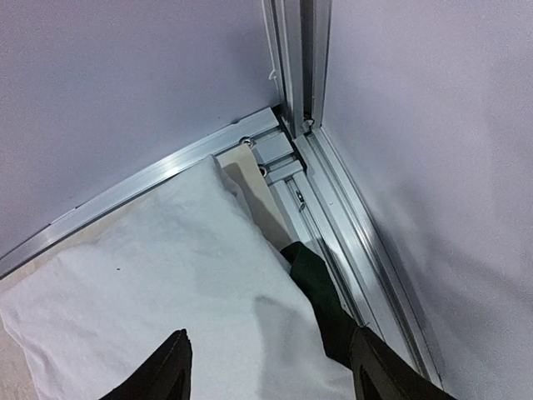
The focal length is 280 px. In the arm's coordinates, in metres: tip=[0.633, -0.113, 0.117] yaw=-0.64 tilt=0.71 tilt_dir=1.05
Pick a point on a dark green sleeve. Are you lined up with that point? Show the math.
Dark green sleeve: at (321, 300)
Where the gripper would land if it went straight down: (282, 320)
Gap right in the image ≈ 0.022 m
Gap up in the image ≈ 0.010 m
Image right, in the arm's axes = (cos(yaw), sin(yaw)) = (cos(-0.64), sin(-0.64)) = (0.802, -0.597)
Image up, in the arm's axes = (-sin(yaw), cos(yaw)) = (0.597, 0.802)
Move = gap right · image right + gap up · image up = 0.022 · (0.802, -0.597) + 0.010 · (0.597, 0.802) = (0.024, -0.005) m
Target = tip + move = (0.633, -0.113) + (0.024, -0.005) = (0.657, -0.118) m
Length of the move = √(0.024² + (-0.005)²) = 0.025 m
Lined up (within 0.02 m)? 0.025 ≥ 0.02, so no
